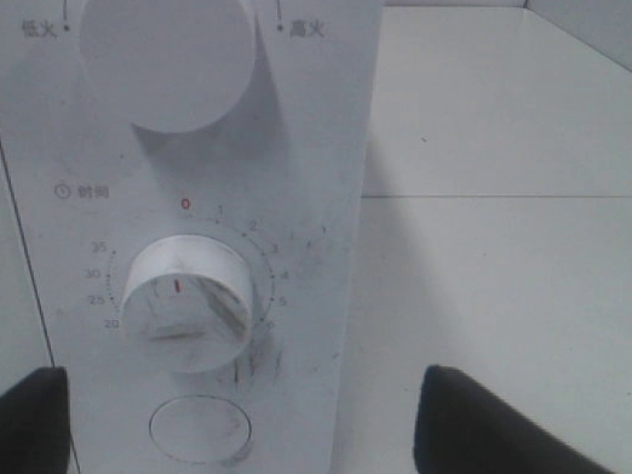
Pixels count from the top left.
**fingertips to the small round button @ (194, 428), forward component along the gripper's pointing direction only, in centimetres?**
7.5 cm

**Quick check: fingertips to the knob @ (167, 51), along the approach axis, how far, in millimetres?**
30 mm

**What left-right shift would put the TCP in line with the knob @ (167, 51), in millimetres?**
15 mm left

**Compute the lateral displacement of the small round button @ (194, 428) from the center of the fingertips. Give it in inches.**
0.6 in left

